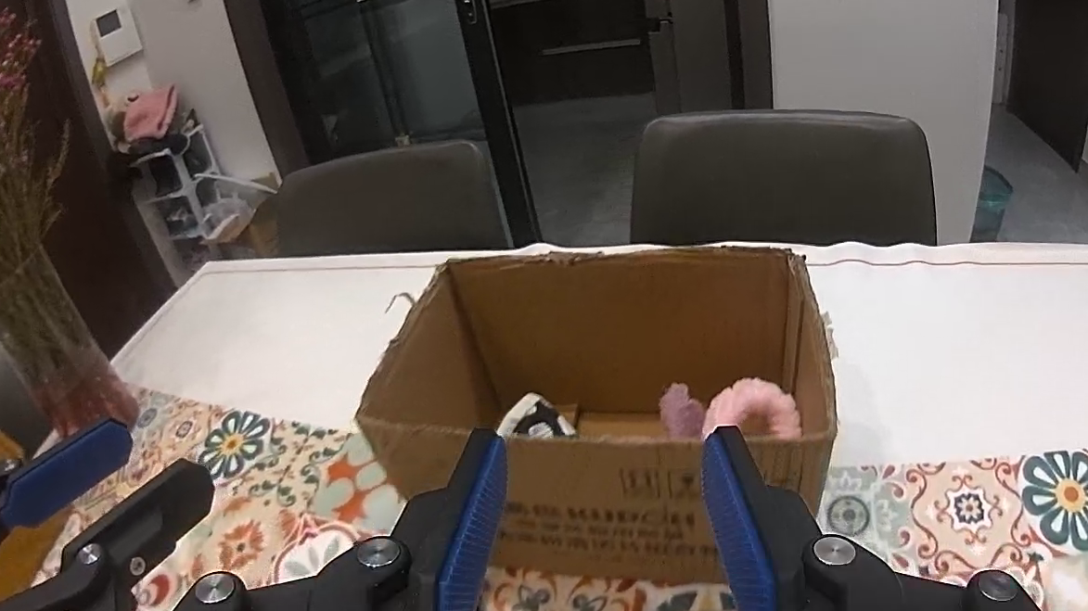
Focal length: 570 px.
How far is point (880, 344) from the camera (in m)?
0.462
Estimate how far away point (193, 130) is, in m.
1.568
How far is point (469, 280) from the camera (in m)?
0.380
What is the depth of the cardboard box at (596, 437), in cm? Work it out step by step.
Actual size ≈ 19.9 cm
Opposite edges: (592, 254), (600, 574)
Apparent size = √((600 − 592)² + (574 − 254)²) = 320 px
Distance = focal length × actual size ÷ apparent size = 570 × 19.9 ÷ 320 = 35.4 cm
